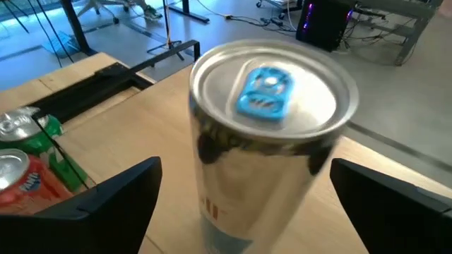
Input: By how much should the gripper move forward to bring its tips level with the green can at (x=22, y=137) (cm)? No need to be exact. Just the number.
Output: 13
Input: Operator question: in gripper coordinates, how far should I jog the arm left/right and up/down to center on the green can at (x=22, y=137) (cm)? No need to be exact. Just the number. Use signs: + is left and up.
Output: [+24, -4]
